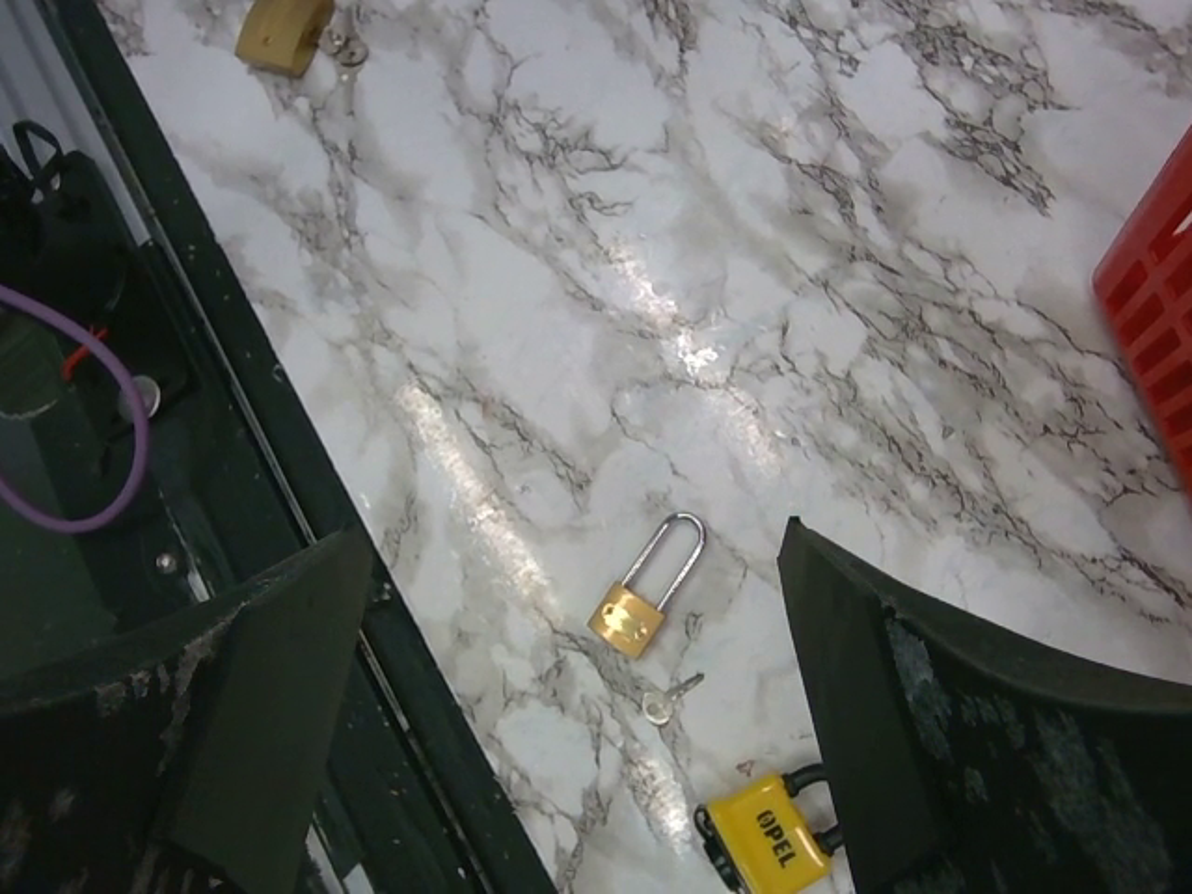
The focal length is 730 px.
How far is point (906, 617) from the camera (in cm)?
9.5
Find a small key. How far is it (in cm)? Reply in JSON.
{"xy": [656, 703], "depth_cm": 34.9}
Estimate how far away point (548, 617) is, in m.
0.368
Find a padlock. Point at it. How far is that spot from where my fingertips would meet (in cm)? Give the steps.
Where the fingertips would meet: pixel (570, 548), depth ≈ 14.9 cm
Padlock: pixel (626, 623), depth ≈ 34.9 cm
Ahead = object depth − fingertip depth = 34.9 − 14.9 = 20.0 cm
Right of the fingertips ≈ 1.8 cm
Down from the fingertips ≈ 6.2 cm
Total distance = √(ahead² + right² + down²) = √(20.0² + 1.8² + 6.2²) = 21.0 cm
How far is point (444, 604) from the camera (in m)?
0.381
